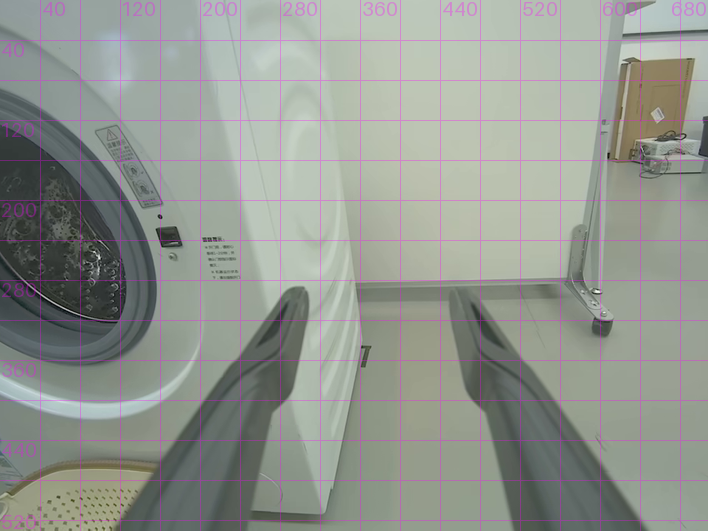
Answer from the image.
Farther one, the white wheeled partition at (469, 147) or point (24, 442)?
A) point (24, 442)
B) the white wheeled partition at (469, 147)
B)
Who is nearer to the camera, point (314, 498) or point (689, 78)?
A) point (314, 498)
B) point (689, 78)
A)
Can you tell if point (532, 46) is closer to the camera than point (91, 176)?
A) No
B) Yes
A)
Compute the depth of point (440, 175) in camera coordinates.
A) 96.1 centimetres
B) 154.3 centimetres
A)
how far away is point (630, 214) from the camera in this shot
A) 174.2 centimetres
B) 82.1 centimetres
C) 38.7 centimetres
A)
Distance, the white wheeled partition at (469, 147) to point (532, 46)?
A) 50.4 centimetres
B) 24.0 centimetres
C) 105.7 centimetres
B)
